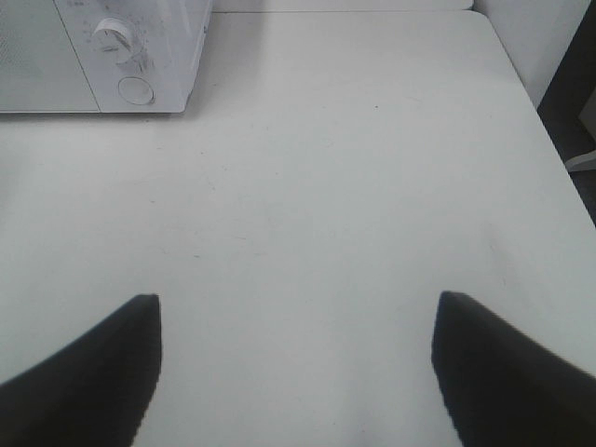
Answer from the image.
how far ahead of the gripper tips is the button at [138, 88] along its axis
approx. 405 mm

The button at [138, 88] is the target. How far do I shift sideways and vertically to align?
left: 160 mm, then up: 13 mm

